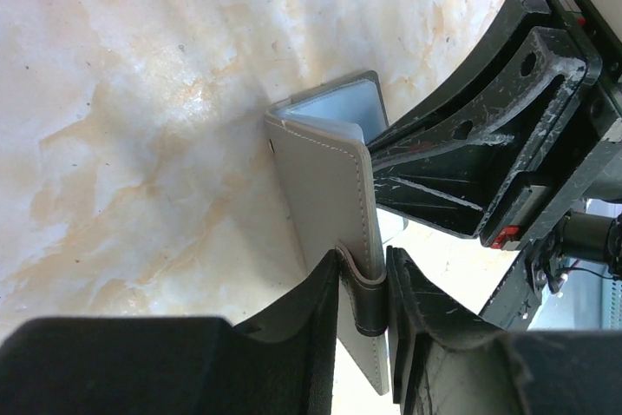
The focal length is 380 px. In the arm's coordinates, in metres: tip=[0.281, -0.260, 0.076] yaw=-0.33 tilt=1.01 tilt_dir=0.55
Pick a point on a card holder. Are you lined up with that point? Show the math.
Card holder: pixel (319, 136)
Spot straight below the gripper: (305, 239)
Error right in the image ≈ -0.022 m, ignoring height (the point only appears right of the landing spot because of the viewpoint)
Error up in the image ≈ 0.046 m
Image right, in the arm's axes = (cos(yaw), sin(yaw)) = (cos(-0.33), sin(-0.33)) = (0.946, -0.324)
Image up, in the arm's axes = (-sin(yaw), cos(yaw)) = (0.324, 0.946)
Move = error right × image right + error up × image up = -0.022 × (0.946, -0.324) + 0.046 × (0.324, 0.946) = (-0.006, 0.051) m
Goal = tip + move = (0.281, -0.260) + (-0.006, 0.051) = (0.275, -0.209) m
Distance to move = √((-0.006)² + 0.051²) = 0.051 m
Lined up (within 0.02 m)? 0.051 ≥ 0.02, so no
